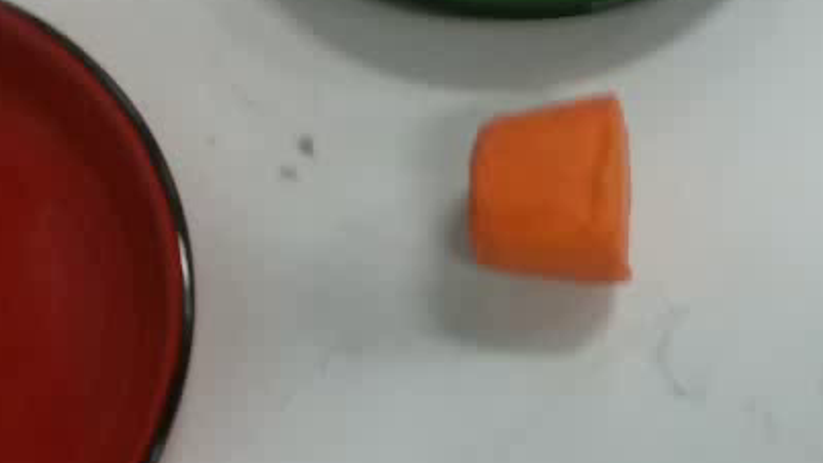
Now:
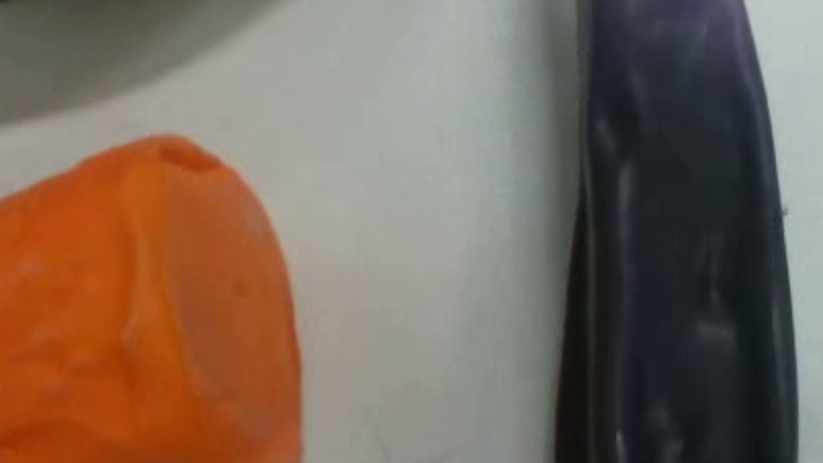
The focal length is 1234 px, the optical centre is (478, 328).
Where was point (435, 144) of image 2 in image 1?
[721, 146]
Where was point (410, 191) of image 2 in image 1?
[703, 167]
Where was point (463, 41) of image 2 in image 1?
[745, 98]
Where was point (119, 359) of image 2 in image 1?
[592, 187]
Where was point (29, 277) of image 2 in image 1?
[553, 143]
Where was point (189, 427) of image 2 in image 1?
[613, 228]
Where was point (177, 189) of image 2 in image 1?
[620, 122]
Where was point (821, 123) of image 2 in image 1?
out of view
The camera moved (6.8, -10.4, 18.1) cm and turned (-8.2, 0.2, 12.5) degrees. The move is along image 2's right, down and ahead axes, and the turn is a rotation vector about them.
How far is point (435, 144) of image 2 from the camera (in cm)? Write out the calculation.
Match in image 1: (721, 146)
Lens distortion: small
Corrected for the turn = (721, 146) rotated by (8.2, -0.2, -12.5) degrees = (659, -88)
Shift in y = -88 - 144 = -232 px
Pixels from centre = -88 - 328 = -416 px
Depth = (focal length * move down - pixels from centre * move ahead) / shift = (1234 * (-10.4) - (-416) * 18.1) / (-232) = (-12833.6 - (-7529.6)) / (-232) = -5304 / (-232) = 22.9 cm
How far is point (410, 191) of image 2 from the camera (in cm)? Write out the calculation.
Match in image 1: (703, 167)
Lens distortion: small
Corrected for the turn = (703, 167) rotated by (8.2, -0.2, -12.5) degrees = (645, -62)
Shift in y = -62 - 191 = -253 px
Pixels from centre = -62 - 328 = -390 px
Depth = (focal length * move down - pixels from centre * move ahead) / shift = (1234 * (-10.4) - (-390) * 18.1) / (-253) = (-12833.6 - (-7059)) / (-253) = -5774.6 / (-253) = 22.8 cm
